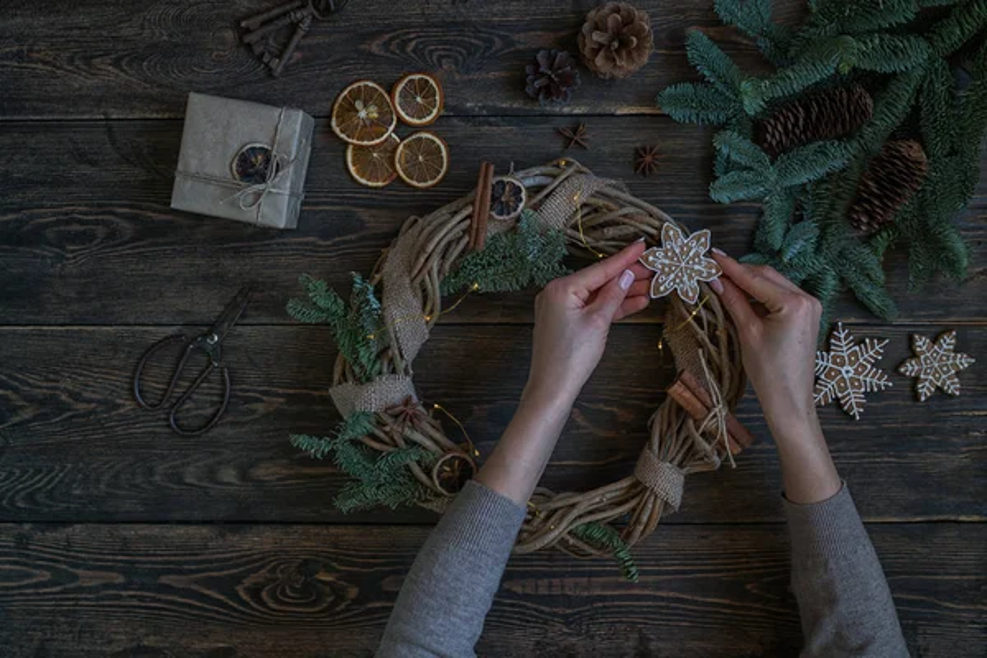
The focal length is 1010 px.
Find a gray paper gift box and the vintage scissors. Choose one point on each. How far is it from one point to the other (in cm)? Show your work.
Gray paper gift box: pixel (242, 162), depth ≈ 94.6 cm
Vintage scissors: pixel (191, 347), depth ≈ 100.6 cm
Gap in the image plane ≈ 18.7 cm
Depth gap = 100.6 − 94.6 = 6.0 cm
Total distance = √(gap in the image plane² + depth gap²) = √(18.7² + 6.0²) = 19.6 cm
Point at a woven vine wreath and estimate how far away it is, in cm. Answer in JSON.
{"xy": [584, 236], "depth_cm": 93.0}
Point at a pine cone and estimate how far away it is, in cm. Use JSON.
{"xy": [815, 119], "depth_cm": 91.9}
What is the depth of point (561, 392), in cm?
89.3
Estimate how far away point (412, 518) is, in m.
0.997
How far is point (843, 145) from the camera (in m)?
0.913
